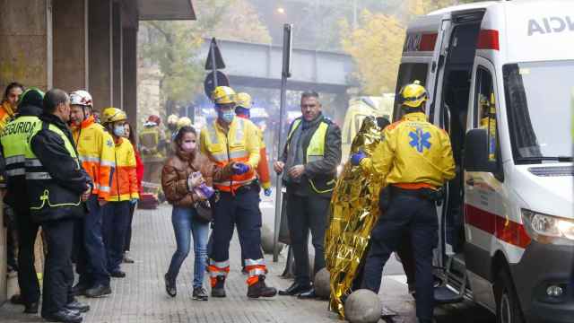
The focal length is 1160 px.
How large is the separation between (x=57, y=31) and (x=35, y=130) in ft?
25.2

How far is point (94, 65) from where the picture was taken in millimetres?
20406

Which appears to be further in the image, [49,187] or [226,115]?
[226,115]

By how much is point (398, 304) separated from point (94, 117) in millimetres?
3974

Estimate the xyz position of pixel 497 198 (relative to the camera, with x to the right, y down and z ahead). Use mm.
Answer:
(1523, 270, 8383)

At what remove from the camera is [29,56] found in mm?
12492

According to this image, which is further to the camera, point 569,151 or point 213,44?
point 213,44

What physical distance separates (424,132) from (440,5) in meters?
37.6

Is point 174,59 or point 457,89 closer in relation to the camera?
point 457,89

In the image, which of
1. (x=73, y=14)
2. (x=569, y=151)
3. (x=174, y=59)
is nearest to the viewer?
(x=569, y=151)

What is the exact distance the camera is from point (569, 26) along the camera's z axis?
8.84m

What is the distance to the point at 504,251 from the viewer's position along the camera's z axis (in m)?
8.15

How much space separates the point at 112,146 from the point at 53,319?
2.82 m

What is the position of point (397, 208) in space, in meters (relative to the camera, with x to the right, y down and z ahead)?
(0.90, 0.38, 9.40)

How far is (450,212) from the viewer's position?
10.6 m

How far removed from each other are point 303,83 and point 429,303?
62926mm

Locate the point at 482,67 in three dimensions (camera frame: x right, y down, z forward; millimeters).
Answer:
(1556, -744, 9188)

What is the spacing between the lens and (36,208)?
30.8ft

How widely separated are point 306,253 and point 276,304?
803 millimetres

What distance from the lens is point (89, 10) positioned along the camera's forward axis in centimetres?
2058

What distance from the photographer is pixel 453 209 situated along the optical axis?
10609 millimetres

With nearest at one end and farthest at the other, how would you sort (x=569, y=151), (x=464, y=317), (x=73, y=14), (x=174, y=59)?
(x=569, y=151) < (x=464, y=317) < (x=73, y=14) < (x=174, y=59)

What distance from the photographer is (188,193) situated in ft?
36.4
